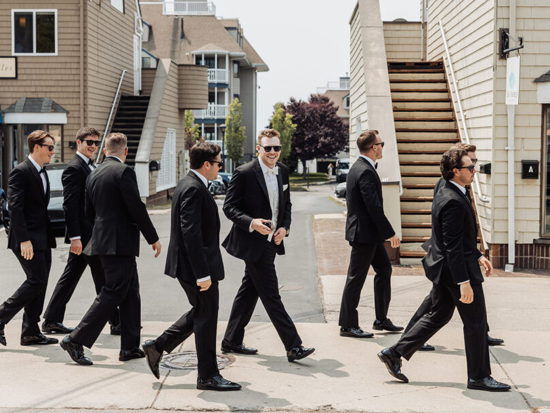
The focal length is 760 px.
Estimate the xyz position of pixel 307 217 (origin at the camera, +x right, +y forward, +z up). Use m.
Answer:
(0.87, 20.09, -0.29)

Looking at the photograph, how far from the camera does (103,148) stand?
2205 cm

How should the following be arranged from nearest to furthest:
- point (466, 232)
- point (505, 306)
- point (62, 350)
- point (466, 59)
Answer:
point (466, 232) → point (62, 350) → point (505, 306) → point (466, 59)

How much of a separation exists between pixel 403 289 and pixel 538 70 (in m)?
3.89

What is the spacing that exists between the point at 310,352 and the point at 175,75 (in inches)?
831

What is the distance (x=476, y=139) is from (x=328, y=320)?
17.5 feet

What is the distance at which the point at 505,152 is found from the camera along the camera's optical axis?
35.6 feet

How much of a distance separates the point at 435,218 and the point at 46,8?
18.2 meters

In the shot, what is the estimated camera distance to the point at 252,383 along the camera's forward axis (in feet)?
19.1

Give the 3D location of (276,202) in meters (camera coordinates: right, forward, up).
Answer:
(0.02, 6.65, 0.04)

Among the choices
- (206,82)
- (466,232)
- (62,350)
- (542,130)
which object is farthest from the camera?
(206,82)

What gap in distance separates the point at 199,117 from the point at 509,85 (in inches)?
1782

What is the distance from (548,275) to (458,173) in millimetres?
5493

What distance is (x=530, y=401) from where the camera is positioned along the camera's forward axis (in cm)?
542

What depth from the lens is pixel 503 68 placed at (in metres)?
10.9

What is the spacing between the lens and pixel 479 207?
1171 cm

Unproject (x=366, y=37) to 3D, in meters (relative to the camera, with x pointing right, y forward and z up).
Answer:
(1.78, 14.71, 3.29)

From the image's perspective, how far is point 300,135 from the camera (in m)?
60.4

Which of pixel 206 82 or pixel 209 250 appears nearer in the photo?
pixel 209 250

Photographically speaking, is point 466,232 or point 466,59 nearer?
point 466,232

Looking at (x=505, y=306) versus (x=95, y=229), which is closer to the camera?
(x=95, y=229)

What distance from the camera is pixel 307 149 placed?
198 ft

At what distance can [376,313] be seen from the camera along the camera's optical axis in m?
7.41
